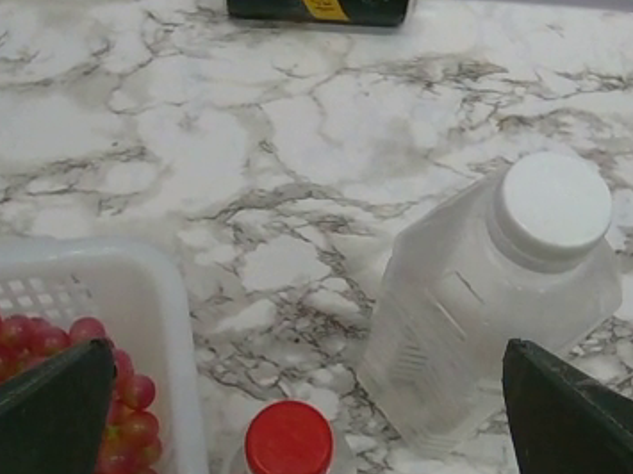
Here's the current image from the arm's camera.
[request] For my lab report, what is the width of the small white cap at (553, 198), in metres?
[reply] 0.039 m.
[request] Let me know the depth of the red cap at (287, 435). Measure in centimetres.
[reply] 24.6 cm.
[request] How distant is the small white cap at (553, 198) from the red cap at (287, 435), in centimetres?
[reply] 12.2 cm.
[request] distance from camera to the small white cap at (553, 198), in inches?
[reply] 9.2 in.
